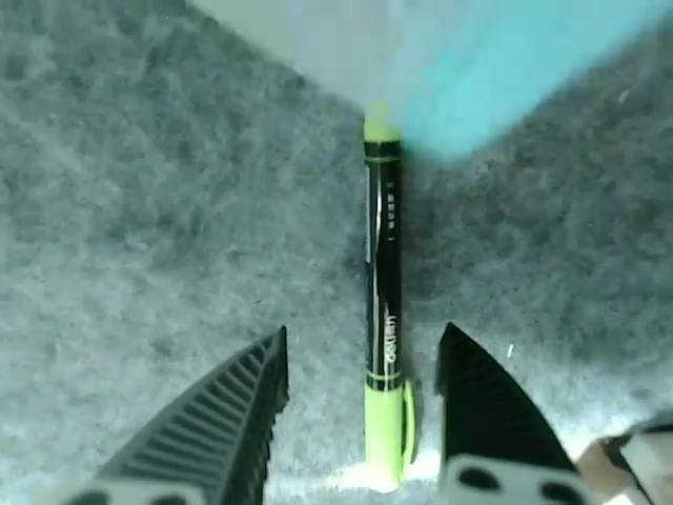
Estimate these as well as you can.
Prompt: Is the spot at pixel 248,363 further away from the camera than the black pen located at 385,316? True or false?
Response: False.

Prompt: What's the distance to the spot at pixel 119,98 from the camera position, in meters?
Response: Approximately 0.133 meters.

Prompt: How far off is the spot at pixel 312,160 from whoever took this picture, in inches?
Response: About 5.4 inches from the camera.

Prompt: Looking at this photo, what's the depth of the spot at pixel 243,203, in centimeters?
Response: 14.2 centimeters.

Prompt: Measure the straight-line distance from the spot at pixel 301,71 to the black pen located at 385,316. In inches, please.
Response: Close to 2.9 inches.

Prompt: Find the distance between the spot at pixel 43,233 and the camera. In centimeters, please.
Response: That's 14.9 centimeters.

